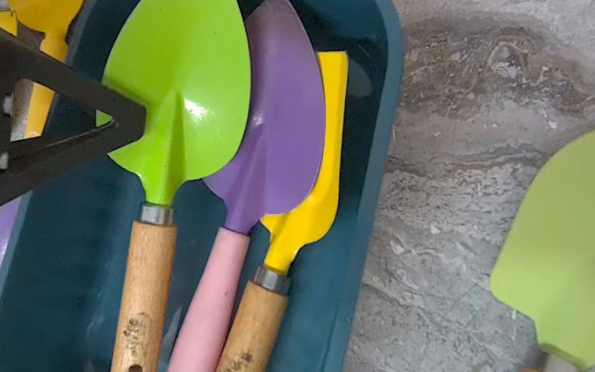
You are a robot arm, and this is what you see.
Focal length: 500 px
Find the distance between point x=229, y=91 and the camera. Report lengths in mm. 228 mm
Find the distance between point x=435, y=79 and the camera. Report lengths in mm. 254 mm
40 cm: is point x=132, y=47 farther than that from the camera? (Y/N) N
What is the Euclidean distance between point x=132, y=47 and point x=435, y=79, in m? 0.150 m
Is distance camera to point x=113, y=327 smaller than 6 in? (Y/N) N
